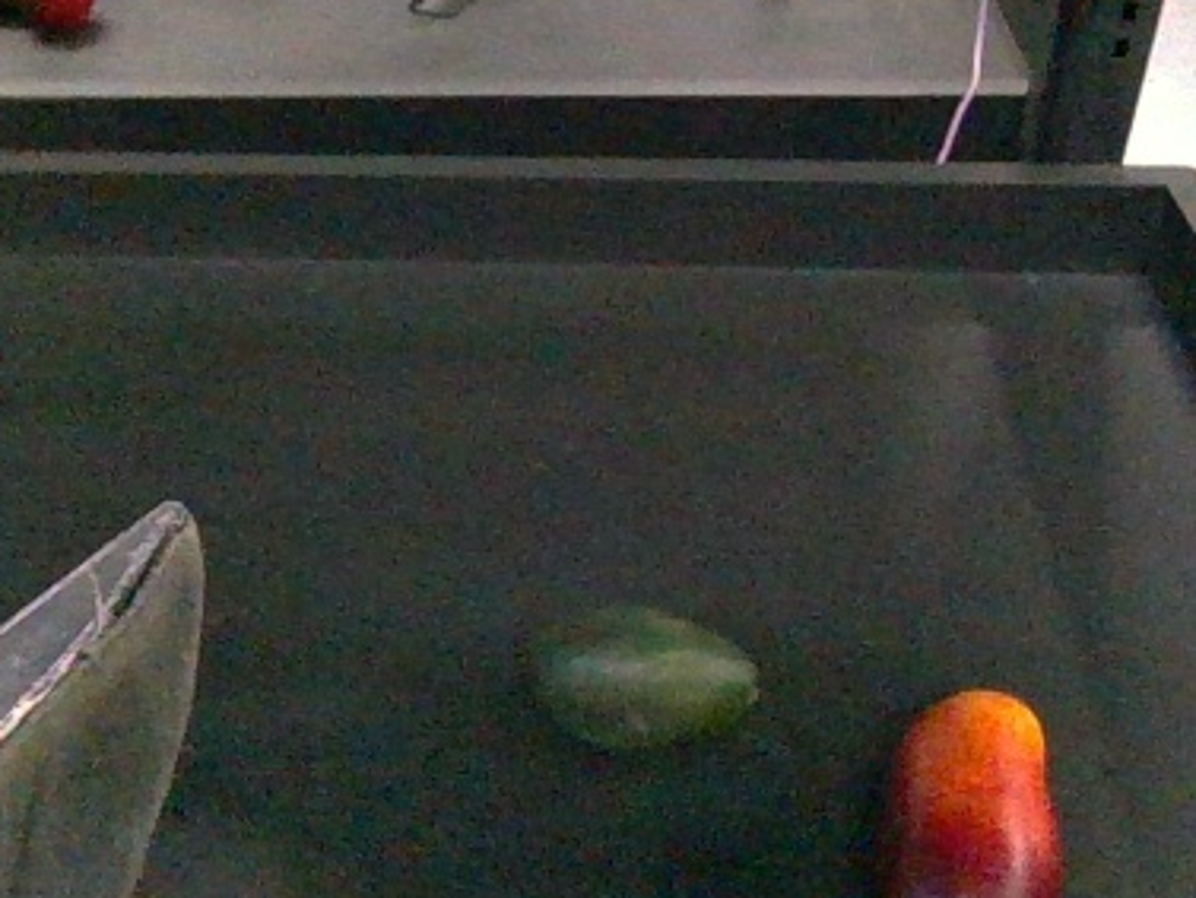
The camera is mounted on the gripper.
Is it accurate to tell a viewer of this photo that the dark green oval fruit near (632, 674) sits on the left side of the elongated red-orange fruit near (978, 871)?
yes
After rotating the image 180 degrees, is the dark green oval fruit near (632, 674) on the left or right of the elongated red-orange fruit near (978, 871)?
right
